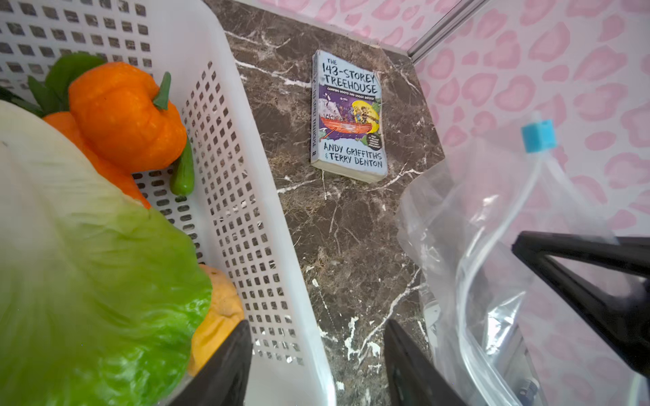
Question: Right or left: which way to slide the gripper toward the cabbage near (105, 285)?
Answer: Left

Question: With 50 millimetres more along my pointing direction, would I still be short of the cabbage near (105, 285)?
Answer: No

